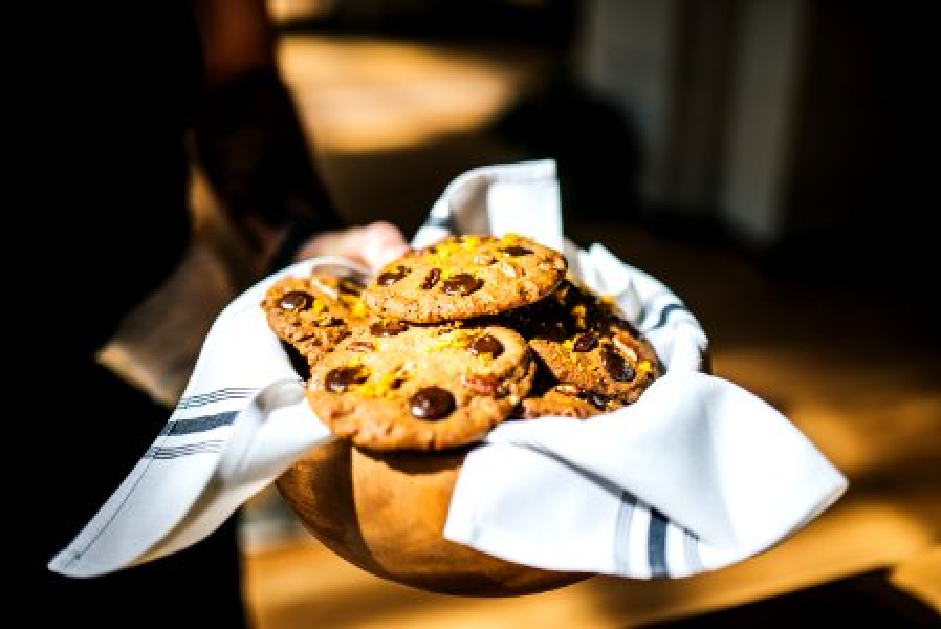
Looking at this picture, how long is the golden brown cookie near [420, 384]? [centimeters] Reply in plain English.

9.8 cm or so.

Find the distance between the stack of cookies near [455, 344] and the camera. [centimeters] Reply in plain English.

The camera is 68.0 cm from the stack of cookies near [455, 344].

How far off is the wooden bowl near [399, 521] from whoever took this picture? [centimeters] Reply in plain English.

Estimated at 62.2 cm.

